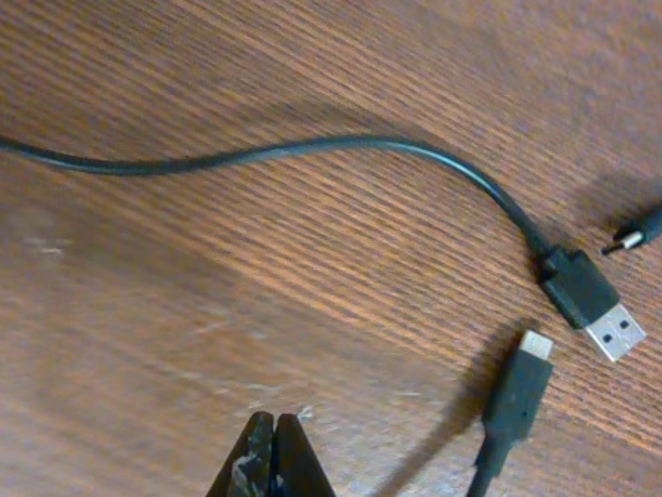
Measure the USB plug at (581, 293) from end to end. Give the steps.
True span ≈ 3.6 cm
Edge pixels: (549, 254), (628, 350)
Apparent span = √((628 − 549)² + (350 − 254)²) = 124 px
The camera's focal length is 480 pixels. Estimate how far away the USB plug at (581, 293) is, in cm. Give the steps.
Depth = focal length × true span ÷ apparent span = 480 × 3.6 ÷ 124 = 13.9 cm
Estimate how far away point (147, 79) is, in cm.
13.2
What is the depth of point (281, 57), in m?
0.14
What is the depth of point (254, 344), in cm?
13.6
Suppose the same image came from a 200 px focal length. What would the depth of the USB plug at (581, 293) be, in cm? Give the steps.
Depth = focal length × true span ÷ apparent span = 200 × 3.6 ÷ 124 = 5.8 cm
